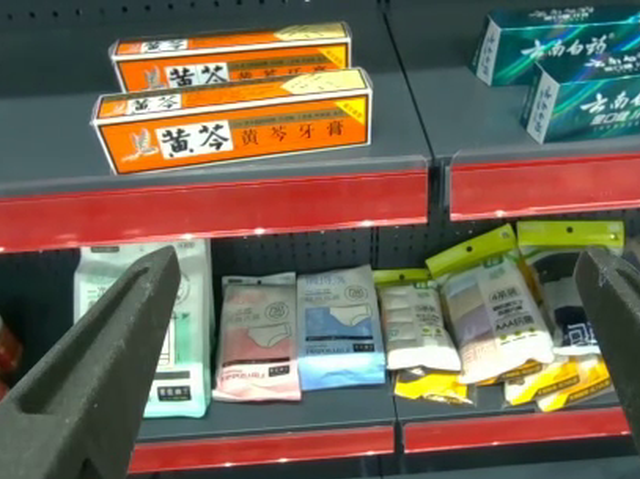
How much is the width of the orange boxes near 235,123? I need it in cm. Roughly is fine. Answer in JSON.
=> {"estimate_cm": 5}
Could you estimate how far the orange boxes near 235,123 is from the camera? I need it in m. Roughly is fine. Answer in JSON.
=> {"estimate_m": 0.35}
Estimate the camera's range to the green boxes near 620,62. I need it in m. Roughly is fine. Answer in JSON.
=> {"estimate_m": 0.36}
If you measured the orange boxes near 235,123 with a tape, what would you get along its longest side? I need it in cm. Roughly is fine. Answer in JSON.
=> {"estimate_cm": 18}
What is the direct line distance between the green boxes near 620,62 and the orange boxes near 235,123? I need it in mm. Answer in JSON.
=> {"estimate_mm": 272}
